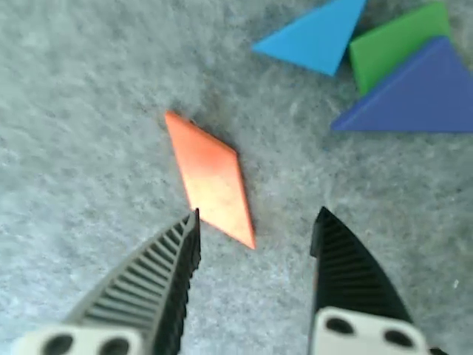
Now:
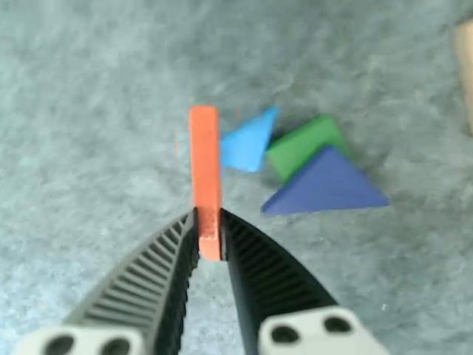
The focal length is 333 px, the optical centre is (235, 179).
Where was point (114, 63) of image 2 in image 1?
out of view
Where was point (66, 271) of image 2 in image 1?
[67, 205]
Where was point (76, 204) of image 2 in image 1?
[88, 112]
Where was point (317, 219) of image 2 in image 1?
[393, 157]
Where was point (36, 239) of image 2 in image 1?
[33, 157]
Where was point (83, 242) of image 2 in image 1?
[91, 167]
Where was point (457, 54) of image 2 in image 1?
out of view
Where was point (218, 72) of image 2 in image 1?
out of view
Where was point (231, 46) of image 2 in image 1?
out of view
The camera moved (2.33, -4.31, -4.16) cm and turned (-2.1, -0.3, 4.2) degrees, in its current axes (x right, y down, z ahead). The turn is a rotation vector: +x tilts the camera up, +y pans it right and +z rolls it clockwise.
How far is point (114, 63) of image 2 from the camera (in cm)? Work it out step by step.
Same point in image 1: out of view, so can't triangulate
Depth by eye ≈ 15.5 cm
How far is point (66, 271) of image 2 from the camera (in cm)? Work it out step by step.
Same point in image 1: (67, 205)
Lens distortion: small
With the camera's turn undone = (67, 205) rotated by (2.1, 0.3, -4.2) degrees = (72, 205)
Parallax in y = 205 - 271 = -66 px
Pixels from centre = 205 - 179 = 26 px
Depth = (focal length · move down - pixels from centre · move ahead) / parallax = (333 · (-4.31) - 26 · (-4.16)) / (-66) = (-1435.23 - (-108.16)) / (-66) = -1327.07 / (-66) = 20.1 cm
